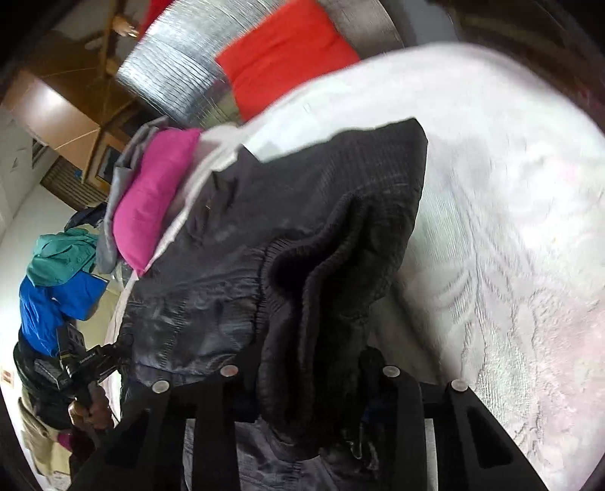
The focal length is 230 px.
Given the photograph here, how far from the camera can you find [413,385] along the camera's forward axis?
6.6 cm

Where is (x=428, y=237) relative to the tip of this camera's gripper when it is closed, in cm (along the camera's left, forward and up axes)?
(-8.4, 1.7, 5.7)

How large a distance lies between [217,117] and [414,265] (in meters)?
1.02

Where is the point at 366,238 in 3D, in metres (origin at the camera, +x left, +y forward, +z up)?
(-0.028, 0.105, 0.013)

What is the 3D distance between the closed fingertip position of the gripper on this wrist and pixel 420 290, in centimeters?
7.5

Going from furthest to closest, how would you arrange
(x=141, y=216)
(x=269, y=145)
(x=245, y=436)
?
(x=141, y=216)
(x=269, y=145)
(x=245, y=436)

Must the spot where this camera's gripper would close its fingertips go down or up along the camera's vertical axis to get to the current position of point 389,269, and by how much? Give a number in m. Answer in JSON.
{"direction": "up", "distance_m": 0.035}

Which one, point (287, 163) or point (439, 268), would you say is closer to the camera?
point (439, 268)

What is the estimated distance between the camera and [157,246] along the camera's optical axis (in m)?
0.50

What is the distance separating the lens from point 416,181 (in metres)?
0.12

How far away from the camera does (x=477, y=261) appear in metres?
0.12

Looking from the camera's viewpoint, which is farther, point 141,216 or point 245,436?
point 141,216

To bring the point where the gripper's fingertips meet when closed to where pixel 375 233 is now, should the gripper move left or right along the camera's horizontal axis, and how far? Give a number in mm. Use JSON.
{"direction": "right", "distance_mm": 31}

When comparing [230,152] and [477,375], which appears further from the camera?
[230,152]

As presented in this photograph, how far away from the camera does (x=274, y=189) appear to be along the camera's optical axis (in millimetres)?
230

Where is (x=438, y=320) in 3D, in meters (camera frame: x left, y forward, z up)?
(-0.079, 0.121, -0.033)

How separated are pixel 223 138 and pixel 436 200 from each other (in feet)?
1.82

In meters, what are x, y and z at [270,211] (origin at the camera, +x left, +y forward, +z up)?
(0.034, 0.214, 0.052)

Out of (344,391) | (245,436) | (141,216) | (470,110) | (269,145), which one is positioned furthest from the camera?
(141,216)

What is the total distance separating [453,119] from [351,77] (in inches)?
11.02

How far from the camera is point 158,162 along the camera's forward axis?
1.337ft

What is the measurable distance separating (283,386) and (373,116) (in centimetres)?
29.4

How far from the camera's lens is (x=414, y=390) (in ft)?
0.21

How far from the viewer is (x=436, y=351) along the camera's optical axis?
0.11m

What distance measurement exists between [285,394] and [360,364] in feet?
0.11

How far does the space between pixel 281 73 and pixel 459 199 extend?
23.88 inches

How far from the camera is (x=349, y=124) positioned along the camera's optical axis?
0.25 m
